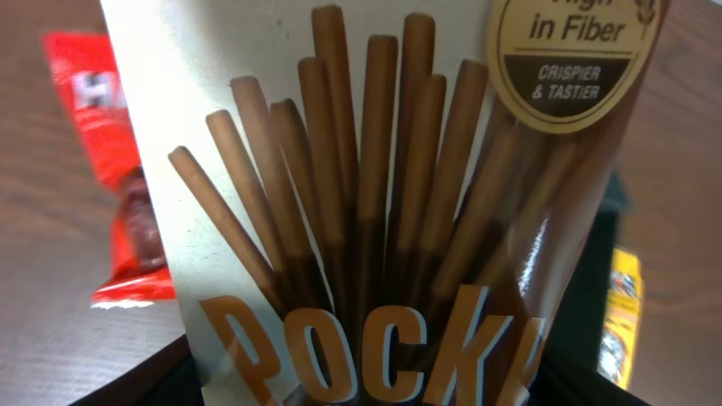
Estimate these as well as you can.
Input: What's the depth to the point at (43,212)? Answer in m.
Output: The camera is 0.219 metres from the point at (43,212).
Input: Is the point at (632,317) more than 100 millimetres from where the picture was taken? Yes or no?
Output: Yes
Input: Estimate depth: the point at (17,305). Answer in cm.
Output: The depth is 21.3 centimetres.
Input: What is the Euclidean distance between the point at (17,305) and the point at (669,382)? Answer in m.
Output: About 0.539 metres, straight-line.
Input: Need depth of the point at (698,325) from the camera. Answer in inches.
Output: Roughly 14.7 inches.
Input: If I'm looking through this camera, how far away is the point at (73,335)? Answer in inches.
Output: It's roughly 8.7 inches from the lens.
